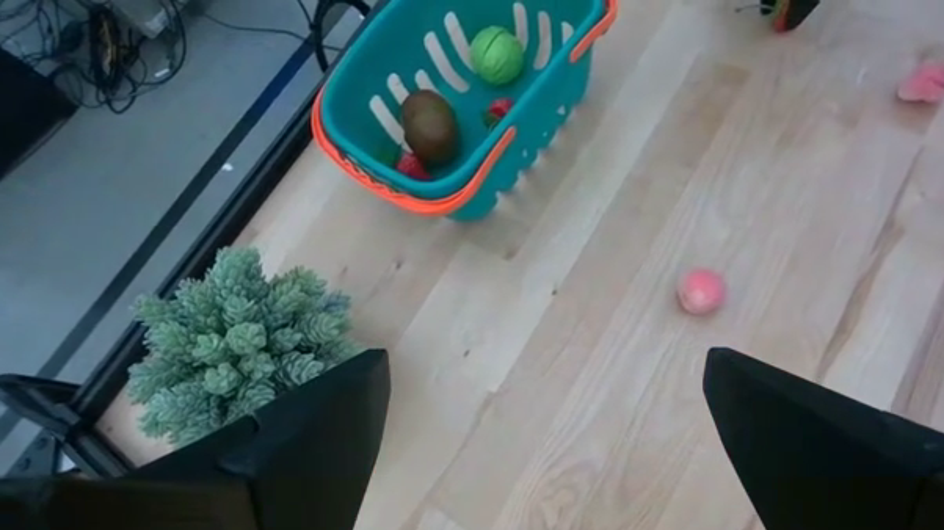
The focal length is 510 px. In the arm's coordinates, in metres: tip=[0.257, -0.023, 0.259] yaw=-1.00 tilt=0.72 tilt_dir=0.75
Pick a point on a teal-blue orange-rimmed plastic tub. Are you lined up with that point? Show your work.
Teal-blue orange-rimmed plastic tub: pixel (405, 57)
Spot straight below the gripper: (582, 445)
Error right in the image: about -0.134 m
Error up in the image: about 0.319 m
Image right, in the arm's axes = (cos(yaw), sin(yaw)) = (cos(-1.00), sin(-1.00)) = (0.540, -0.841)
Image up, in the arm's axes = (-sin(yaw), cos(yaw)) = (0.841, 0.540)
Move = error right * image right + error up * image up = -0.134 * (0.540, -0.841) + 0.319 * (0.841, 0.540) = (0.196, 0.285) m
Goal = tip + move = (0.257, -0.023) + (0.196, 0.285) = (0.453, 0.262) m
Length of the move = sqrt(0.196^2 + 0.285^2) = 0.346 m
Lined up (within 0.02 m)? 0.346 >= 0.02, so no
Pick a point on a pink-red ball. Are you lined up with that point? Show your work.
Pink-red ball: pixel (701, 283)
Spot straight below the gripper: (582, 445)
Error right in the image: about 0.090 m
Error up in the image: about 0.109 m
Image right, in the arm's axes = (cos(yaw), sin(yaw)) = (cos(-1.00), sin(-1.00)) = (0.540, -0.841)
Image up, in the arm's axes = (-sin(yaw), cos(yaw)) = (0.841, 0.540)
Move = error right * image right + error up * image up = 0.090 * (0.540, -0.841) + 0.109 * (0.841, 0.540) = (0.140, -0.017) m
Goal = tip + move = (0.257, -0.023) + (0.140, -0.017) = (0.397, -0.040) m
Length of the move = sqrt(0.140^2 + (-0.017)^2) = 0.141 m
Lined up (within 0.02 m)? 0.141 >= 0.02, so no
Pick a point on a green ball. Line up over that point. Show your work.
Green ball: pixel (496, 47)
Spot straight below the gripper: (582, 445)
Error right in the image: about -0.057 m
Error up in the image: about 0.335 m
Image right, in the arm's axes = (cos(yaw), sin(yaw)) = (cos(-1.00), sin(-1.00)) = (0.540, -0.841)
Image up, in the arm's axes = (-sin(yaw), cos(yaw)) = (0.841, 0.540)
Move = error right * image right + error up * image up = -0.057 * (0.540, -0.841) + 0.335 * (0.841, 0.540) = (0.251, 0.229) m
Goal = tip + move = (0.257, -0.023) + (0.251, 0.229) = (0.508, 0.206) m
Length of the move = sqrt(0.251^2 + 0.229^2) = 0.340 m
Lined up to begin with (within 0.02 m)? 0.340 >= 0.02, so no
